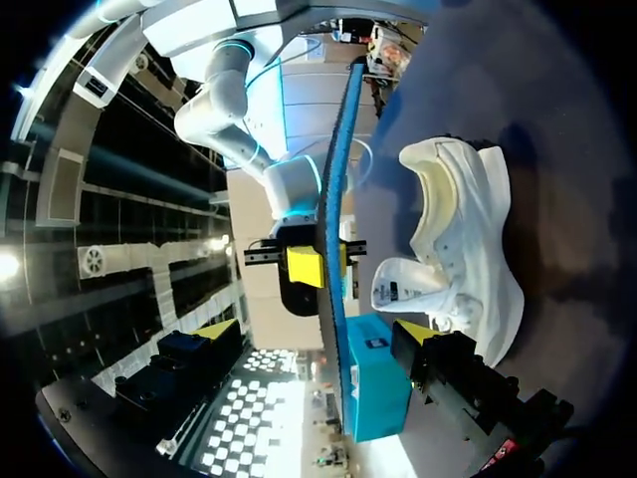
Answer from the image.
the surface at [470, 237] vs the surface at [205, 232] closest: The surface at [470, 237]
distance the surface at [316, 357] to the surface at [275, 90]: 4.34 m
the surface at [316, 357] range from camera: 3.82 m
